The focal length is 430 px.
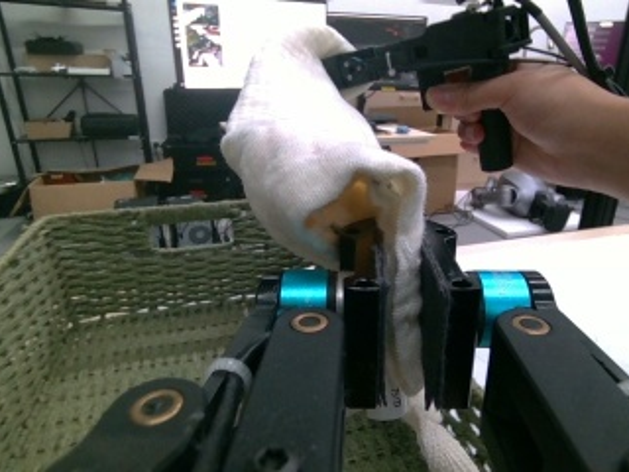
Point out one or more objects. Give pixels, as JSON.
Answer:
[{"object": "towel", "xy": [313, 148]}]

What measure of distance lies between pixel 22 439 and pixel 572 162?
414 mm

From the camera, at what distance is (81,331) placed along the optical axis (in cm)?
43.7

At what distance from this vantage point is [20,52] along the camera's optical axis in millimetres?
2714

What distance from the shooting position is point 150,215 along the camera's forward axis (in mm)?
434

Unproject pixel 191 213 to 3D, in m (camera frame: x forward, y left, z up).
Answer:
(0.440, 0.122, 0.023)

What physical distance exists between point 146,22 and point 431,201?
2142 mm

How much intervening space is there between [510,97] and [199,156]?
266.5 centimetres

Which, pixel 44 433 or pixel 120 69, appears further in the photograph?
pixel 120 69

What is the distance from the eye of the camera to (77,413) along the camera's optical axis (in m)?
0.338

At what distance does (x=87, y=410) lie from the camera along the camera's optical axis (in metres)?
0.340

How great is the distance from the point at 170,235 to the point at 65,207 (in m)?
1.007

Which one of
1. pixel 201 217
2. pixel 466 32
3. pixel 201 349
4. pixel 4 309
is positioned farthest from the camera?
pixel 201 217

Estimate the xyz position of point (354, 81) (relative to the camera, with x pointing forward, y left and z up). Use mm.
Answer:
(299, -29, 109)

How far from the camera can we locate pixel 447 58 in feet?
0.867

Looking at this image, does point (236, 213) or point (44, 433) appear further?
point (236, 213)

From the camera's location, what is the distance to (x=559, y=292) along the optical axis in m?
0.504

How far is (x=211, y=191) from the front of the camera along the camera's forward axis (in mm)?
2909
